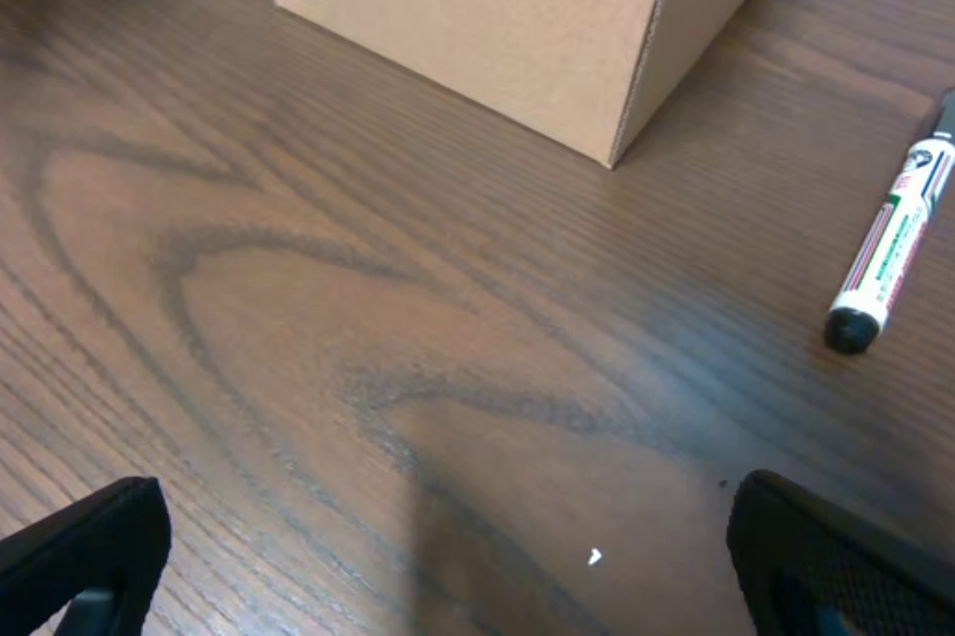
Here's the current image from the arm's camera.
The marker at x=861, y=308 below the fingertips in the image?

no

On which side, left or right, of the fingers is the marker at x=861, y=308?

right

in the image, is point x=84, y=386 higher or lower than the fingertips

higher

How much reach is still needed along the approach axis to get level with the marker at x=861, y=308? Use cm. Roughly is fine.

approximately 10 cm

